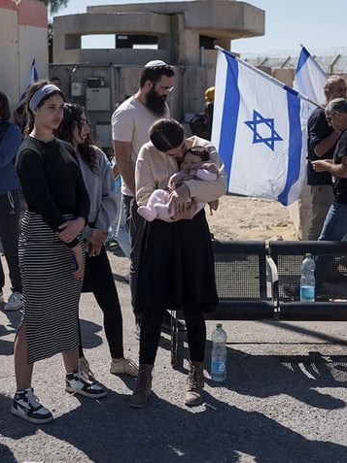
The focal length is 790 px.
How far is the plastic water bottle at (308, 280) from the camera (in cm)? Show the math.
Endpoints: (307, 253), (307, 302)
Physical size ≈ 36.3 cm
Size in pixels = 302 - 253 = 49 px
Depth = focal length * physical size / size in pixels = 790 * 36.3 / 49 = 585.2 cm
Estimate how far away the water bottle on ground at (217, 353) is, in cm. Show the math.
Endpoints: (218, 323), (218, 383)
Physical size ≈ 39.0 cm
Size in pixels = 383 - 323 = 60 px
Depth = focal length * physical size / size in pixels = 790 * 39.0 / 60 = 513.5 cm
